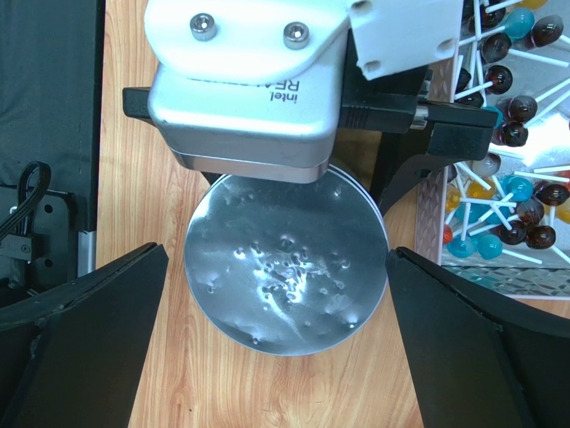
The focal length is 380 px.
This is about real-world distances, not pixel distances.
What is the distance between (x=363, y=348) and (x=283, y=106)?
232 mm

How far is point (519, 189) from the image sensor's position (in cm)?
22.1

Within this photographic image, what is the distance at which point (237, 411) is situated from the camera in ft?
0.960

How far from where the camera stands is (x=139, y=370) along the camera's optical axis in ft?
0.410

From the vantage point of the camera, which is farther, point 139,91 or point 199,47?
point 139,91

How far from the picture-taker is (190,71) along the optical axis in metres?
0.080

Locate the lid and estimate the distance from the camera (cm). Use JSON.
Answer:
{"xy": [287, 263], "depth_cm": 15.5}

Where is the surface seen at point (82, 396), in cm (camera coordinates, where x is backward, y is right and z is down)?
(-8.8, -4.7, 4.3)

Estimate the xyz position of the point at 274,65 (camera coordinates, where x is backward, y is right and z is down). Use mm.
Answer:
(-78, -2, -31)

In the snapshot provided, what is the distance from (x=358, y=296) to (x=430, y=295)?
50 mm

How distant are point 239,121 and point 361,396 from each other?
26.0cm

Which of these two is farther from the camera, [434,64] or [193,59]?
[434,64]

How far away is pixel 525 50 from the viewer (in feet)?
0.698

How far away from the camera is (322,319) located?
0.520 feet

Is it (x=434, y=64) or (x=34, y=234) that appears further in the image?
(x=34, y=234)

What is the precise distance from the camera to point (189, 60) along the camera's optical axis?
0.079 metres

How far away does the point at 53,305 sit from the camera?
83mm
